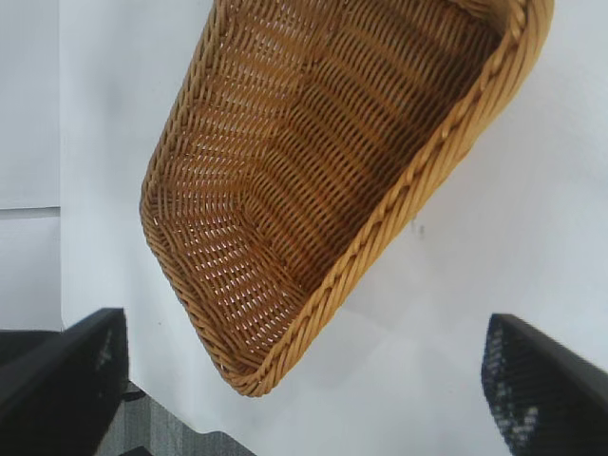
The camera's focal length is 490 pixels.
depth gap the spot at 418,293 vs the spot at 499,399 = 7.5 inches
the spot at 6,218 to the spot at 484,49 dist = 25.9 inches
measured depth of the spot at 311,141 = 13.9 inches
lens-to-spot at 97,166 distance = 23.1 inches
